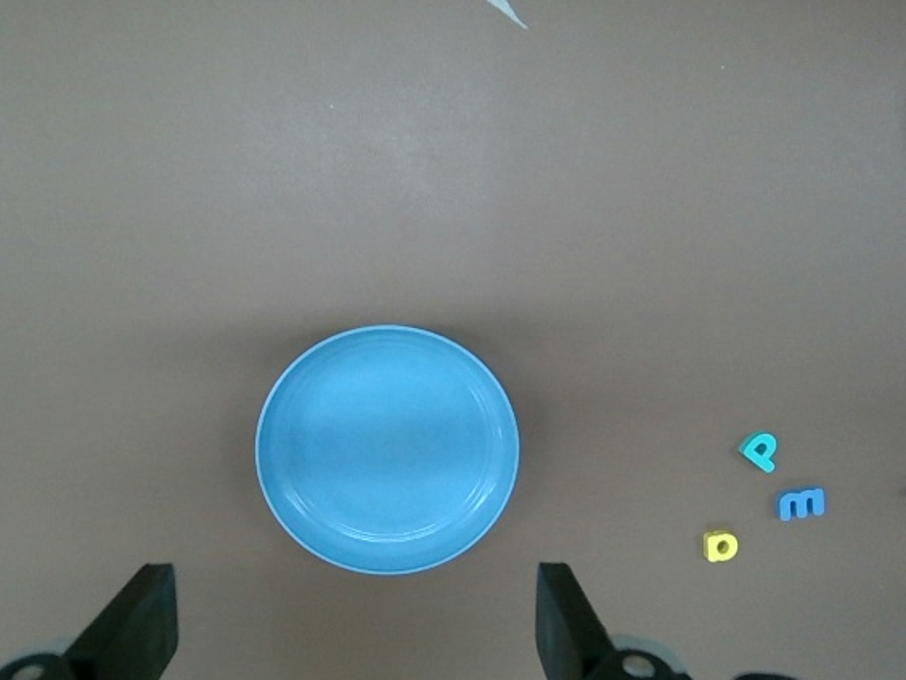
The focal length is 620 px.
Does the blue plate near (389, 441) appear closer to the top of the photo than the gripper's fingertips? yep
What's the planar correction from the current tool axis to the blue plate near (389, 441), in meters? right: 0.004m, down: 0.042m
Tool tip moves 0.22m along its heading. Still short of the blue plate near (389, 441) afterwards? yep
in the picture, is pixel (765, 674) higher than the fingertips nope
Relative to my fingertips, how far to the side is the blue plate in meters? right: 0.004m
